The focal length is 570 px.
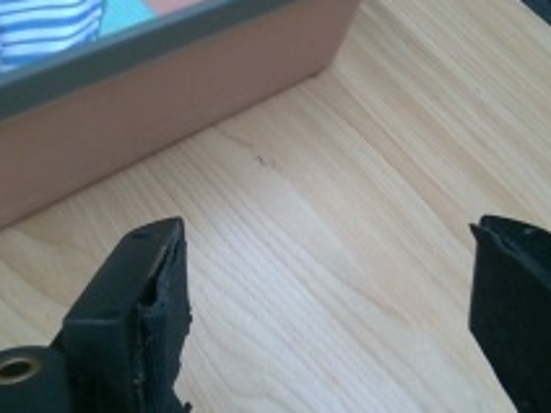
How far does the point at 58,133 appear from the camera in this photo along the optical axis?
0.208 metres

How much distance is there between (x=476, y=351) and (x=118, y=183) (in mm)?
180

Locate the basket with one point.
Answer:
[123,29]

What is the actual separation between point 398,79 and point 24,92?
0.223 meters

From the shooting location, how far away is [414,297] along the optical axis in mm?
260

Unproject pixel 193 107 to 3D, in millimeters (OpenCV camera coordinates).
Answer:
(-37, -45, 259)

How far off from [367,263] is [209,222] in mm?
76

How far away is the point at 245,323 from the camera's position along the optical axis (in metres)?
0.238

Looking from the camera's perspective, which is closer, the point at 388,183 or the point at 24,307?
the point at 24,307

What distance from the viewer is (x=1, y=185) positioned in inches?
8.30

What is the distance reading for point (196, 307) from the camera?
9.35 inches

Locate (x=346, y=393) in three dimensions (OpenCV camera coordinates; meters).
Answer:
(0.029, 0.077, 0.230)

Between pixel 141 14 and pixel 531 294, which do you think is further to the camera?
pixel 141 14

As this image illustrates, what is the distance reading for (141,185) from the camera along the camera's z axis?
0.865 feet

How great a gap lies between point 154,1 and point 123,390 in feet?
0.965

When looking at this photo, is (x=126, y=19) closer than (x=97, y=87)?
No

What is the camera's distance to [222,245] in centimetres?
25.5

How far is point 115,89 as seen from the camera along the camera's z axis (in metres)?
0.209
